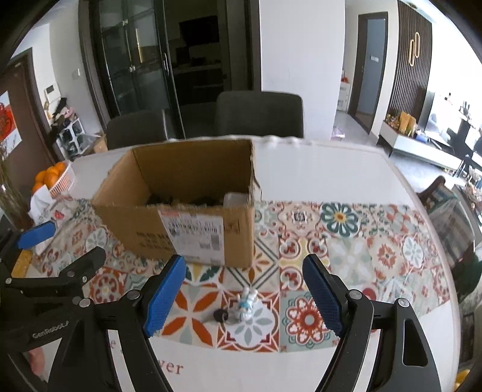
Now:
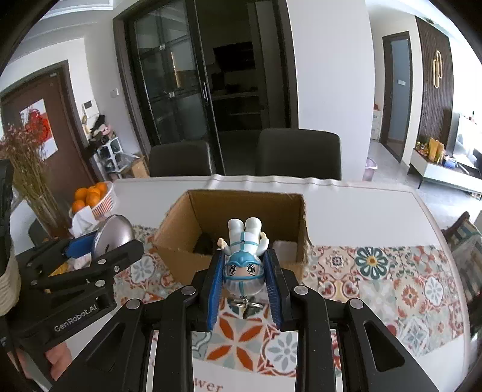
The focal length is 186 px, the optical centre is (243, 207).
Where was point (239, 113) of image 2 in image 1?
[203, 86]
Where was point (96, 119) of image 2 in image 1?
[57, 103]
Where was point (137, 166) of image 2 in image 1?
[99, 146]
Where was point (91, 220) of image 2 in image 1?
[48, 199]
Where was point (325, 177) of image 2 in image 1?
[286, 135]
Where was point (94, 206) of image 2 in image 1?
[52, 186]
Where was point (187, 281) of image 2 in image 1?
[133, 246]
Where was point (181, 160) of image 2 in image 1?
[137, 130]
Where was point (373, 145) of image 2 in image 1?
[340, 116]
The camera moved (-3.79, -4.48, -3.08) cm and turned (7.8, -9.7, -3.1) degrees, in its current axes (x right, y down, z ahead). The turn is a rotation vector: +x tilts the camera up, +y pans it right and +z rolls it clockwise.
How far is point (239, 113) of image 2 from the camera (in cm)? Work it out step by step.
Same point in image 1: (203, 86)
Lens distortion: too large to triangulate
Depth by eye ~ 314.0 cm
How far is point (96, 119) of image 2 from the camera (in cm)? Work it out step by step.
Same point in image 1: (57, 103)
Lens distortion: too large to triangulate
Depth by eye ~ 149.6 cm
